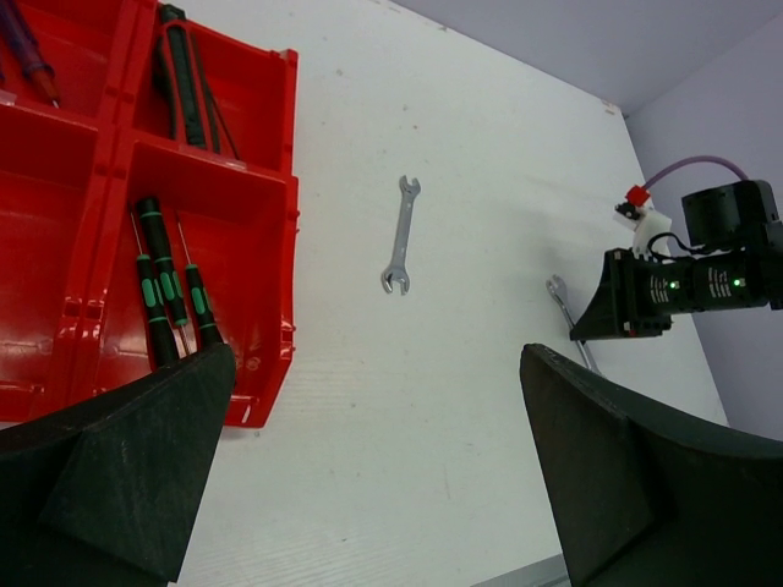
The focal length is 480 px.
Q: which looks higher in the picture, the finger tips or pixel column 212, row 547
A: the finger tips
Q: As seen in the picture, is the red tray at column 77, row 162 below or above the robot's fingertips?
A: above
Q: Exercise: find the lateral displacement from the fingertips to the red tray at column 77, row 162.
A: left 20.0 cm
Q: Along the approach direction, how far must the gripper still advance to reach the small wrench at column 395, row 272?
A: 24.3 cm
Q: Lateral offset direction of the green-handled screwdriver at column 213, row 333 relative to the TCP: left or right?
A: left
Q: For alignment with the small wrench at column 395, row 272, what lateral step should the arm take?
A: right 0.7 cm
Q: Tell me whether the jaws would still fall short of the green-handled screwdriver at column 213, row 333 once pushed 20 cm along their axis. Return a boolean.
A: false
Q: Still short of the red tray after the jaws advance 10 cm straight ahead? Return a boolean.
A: true
